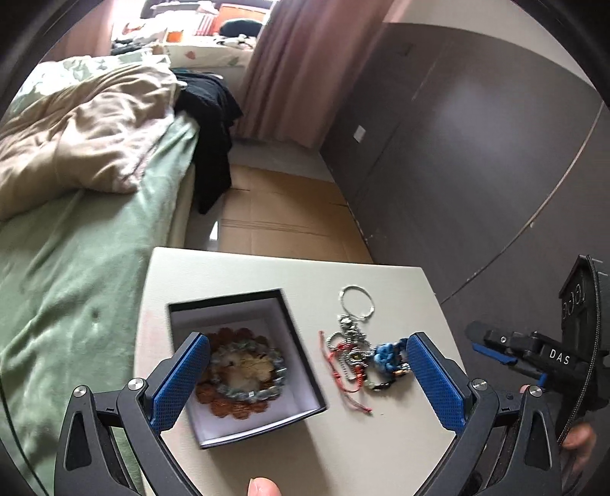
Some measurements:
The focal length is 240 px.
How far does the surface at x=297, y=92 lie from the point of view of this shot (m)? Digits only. 1.193
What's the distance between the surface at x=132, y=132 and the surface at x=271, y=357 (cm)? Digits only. 53.6
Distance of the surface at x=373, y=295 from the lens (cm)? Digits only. 33.1
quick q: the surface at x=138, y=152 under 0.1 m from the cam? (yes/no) no
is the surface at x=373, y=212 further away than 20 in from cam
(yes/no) yes
